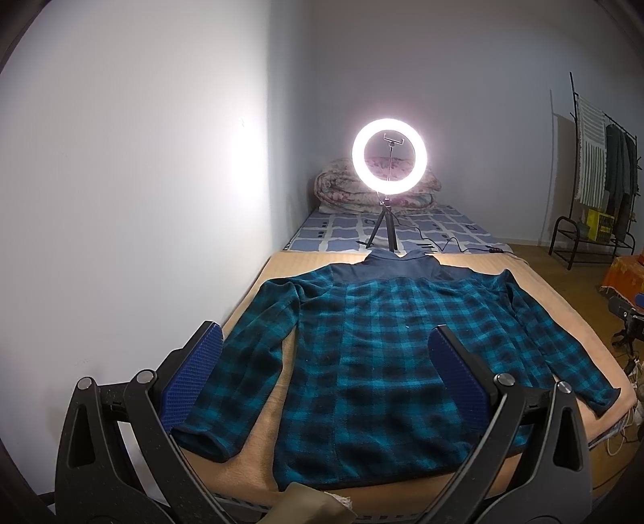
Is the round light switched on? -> Yes, the round light is glowing brightly.
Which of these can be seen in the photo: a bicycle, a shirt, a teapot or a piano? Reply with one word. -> Shirt
Estimate how far from the lens the spot seen at (x=389, y=159) is. -> Approximately 773 mm.
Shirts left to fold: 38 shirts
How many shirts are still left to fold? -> 38 shirts
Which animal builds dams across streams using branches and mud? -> Beavers build dams across streams using branches and mud.
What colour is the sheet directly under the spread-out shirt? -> The sheet under the shirt is a peachy tan.
Estimate the distance that separates the white wall seen at (x=121, y=202) and pixel (x=438, y=302). -> Approximately 608 mm.
How far off is the spot seen at (x=389, y=159) from pixel (x=202, y=258)? -> Approximately 657 mm.
